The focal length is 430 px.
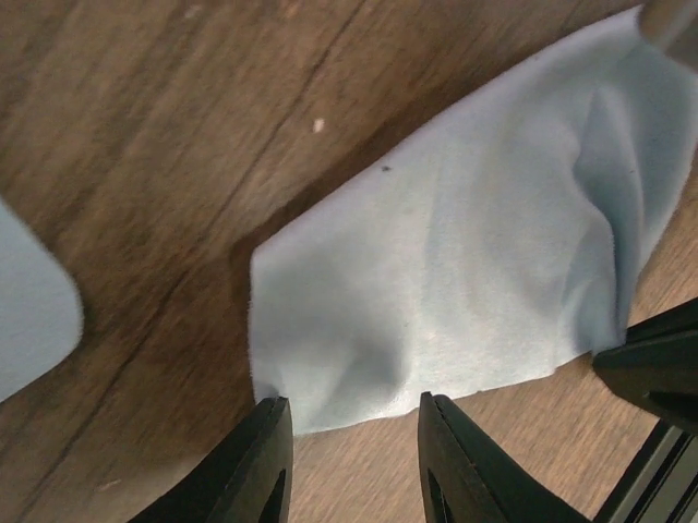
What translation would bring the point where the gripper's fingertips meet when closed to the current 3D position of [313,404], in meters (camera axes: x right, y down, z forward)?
(-0.010, -0.003, 0.003)

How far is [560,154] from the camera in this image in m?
0.106

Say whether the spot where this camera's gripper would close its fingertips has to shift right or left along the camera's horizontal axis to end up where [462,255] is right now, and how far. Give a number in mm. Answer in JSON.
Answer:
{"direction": "right", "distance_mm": 26}

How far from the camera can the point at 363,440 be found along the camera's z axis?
108mm

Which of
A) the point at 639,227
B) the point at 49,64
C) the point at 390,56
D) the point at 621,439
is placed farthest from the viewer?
the point at 621,439

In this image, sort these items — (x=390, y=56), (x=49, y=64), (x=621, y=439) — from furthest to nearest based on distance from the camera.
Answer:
1. (x=621, y=439)
2. (x=390, y=56)
3. (x=49, y=64)

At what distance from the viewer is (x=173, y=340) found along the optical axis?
83 mm

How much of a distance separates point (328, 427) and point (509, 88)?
88 mm

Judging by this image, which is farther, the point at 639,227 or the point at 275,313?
the point at 639,227

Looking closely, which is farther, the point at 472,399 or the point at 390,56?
the point at 472,399

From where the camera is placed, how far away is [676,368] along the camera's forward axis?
0.096m

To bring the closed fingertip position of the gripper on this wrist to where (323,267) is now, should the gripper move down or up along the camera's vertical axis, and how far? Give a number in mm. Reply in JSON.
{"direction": "up", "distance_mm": 34}

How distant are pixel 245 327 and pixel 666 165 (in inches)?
4.70

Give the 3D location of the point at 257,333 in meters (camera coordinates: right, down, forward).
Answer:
(-0.020, 0.014, 0.089)

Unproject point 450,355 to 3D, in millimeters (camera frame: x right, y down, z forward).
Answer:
(25, 23, 111)

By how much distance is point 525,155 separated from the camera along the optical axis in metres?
0.102

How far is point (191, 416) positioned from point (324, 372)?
29 mm

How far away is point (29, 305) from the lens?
0.236ft

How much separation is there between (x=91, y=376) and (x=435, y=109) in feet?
0.287

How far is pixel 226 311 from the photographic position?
0.282 feet

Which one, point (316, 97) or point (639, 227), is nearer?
point (316, 97)

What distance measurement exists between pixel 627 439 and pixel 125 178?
0.183m

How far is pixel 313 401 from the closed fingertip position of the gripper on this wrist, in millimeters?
11

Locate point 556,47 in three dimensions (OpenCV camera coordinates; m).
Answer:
(0.046, -0.049, 0.096)

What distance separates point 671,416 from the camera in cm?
11.3

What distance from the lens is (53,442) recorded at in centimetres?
7.9

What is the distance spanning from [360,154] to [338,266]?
24 mm
